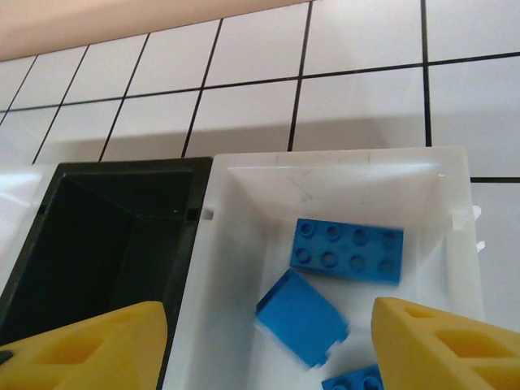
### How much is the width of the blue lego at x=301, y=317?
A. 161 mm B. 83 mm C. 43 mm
C

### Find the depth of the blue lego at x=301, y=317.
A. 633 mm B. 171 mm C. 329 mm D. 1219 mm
B

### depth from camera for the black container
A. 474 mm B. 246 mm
B

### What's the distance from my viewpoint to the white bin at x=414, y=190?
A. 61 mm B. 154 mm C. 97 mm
B

